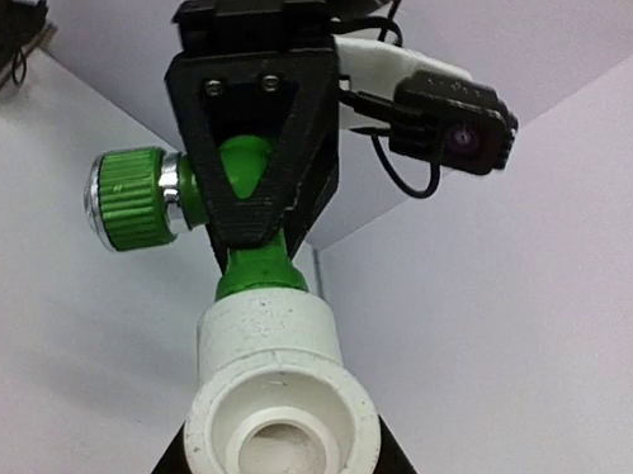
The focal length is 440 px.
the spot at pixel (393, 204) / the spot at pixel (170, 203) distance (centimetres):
86.0
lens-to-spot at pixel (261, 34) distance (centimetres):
15.6
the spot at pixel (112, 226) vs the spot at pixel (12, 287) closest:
spot at pixel (112, 226)
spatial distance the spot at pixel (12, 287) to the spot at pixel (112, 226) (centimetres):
35.0
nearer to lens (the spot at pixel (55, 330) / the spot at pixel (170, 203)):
spot at pixel (170, 203)
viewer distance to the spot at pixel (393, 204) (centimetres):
97.4
